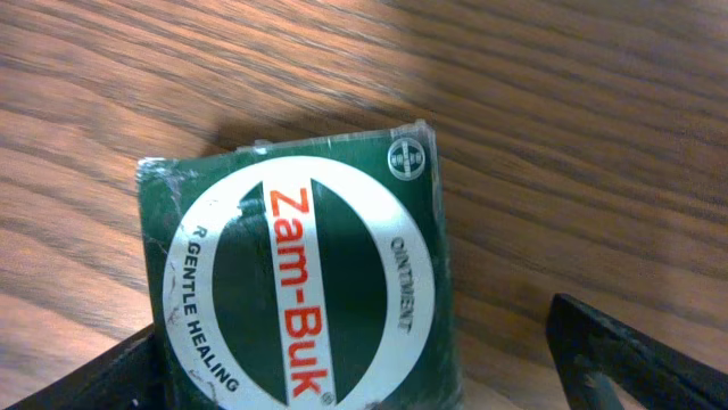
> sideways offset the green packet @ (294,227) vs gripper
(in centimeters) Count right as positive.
-1.3
